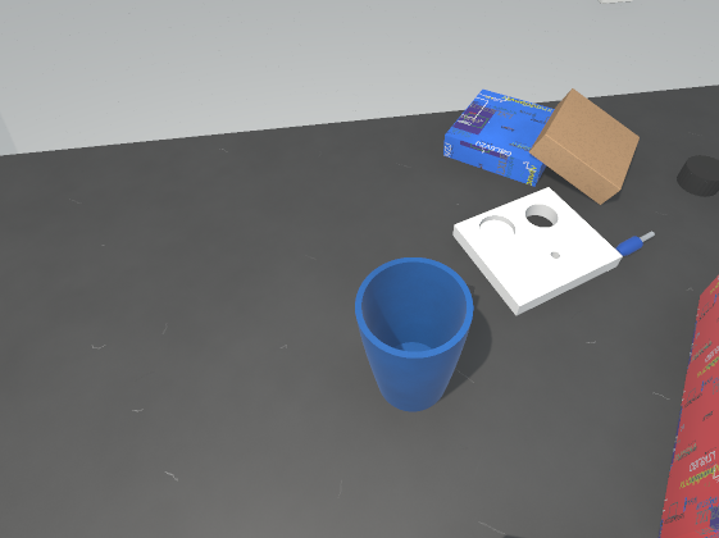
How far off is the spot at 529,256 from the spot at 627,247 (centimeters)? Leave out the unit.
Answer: 7.6
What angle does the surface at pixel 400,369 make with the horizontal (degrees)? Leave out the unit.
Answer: 87
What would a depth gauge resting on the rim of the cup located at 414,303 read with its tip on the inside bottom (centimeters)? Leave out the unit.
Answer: 7.7
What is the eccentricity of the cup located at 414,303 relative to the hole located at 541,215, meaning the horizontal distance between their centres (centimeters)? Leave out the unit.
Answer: 16.3
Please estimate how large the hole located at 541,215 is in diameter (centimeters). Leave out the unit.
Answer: 2.5
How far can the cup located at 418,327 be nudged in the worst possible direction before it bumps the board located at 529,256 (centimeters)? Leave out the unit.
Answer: 6.1
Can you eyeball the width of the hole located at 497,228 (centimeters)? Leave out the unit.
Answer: 2.8
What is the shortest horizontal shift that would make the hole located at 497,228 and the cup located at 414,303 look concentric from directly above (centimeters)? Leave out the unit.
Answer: 13.2
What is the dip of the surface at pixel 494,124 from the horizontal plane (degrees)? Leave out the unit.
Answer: 0
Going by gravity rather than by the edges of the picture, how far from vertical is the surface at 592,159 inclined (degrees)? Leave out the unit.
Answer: 67
